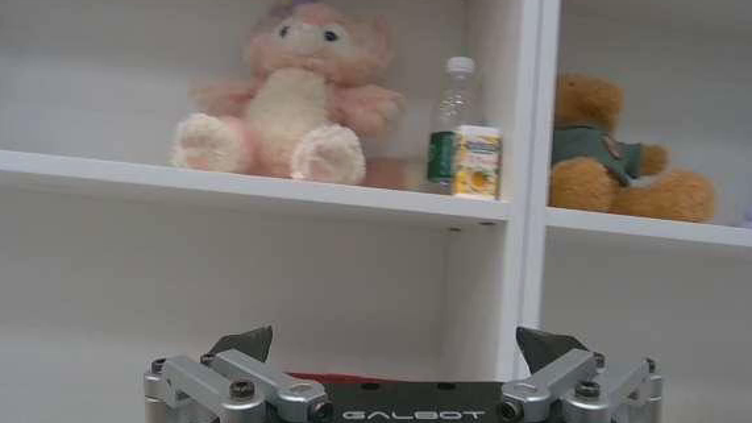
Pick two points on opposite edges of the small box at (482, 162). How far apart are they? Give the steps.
True span ≈ 4.7 cm
Edge pixels: (453, 161), (499, 163)
Span in the image = sqrt((499 - 453)^2 + (163 - 161)^2) = 46 px
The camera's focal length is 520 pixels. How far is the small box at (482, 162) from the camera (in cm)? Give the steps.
Depth = focal length * true span / span in the image = 520 * 4.7 / 46 = 53.1 cm
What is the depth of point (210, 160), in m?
0.51
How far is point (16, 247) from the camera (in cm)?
67.9
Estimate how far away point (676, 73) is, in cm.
77.7
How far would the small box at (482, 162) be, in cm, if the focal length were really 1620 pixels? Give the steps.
Depth = focal length * true span / span in the image = 1620 * 4.7 / 46 = 165.5 cm
